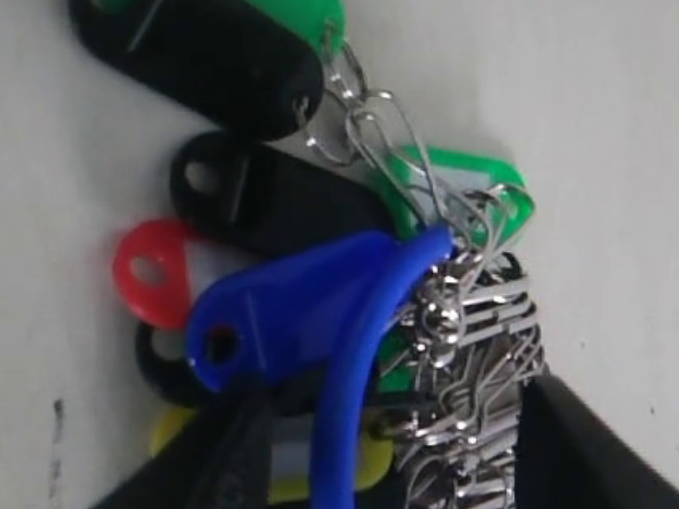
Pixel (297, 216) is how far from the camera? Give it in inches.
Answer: 6in
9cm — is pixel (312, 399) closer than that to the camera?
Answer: No
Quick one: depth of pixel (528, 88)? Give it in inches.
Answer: 8in
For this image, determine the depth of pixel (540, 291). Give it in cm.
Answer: 20cm
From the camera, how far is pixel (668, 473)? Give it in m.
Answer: 0.23m
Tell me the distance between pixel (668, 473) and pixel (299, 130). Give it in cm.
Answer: 16cm
